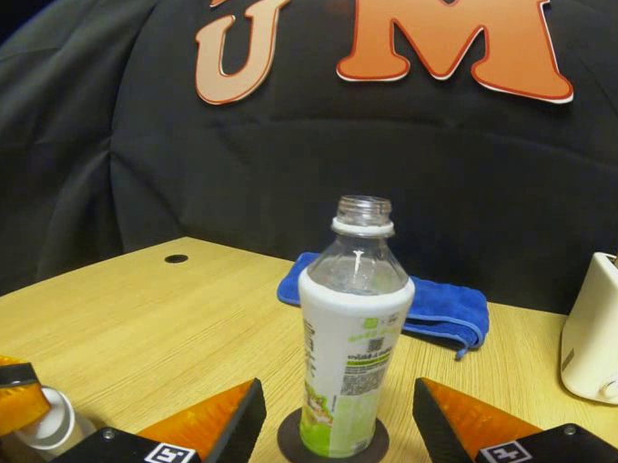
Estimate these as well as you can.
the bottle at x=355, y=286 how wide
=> About 4.3 centimeters, judging by the image.
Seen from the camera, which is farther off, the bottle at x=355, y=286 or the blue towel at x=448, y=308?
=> The blue towel, by depth.
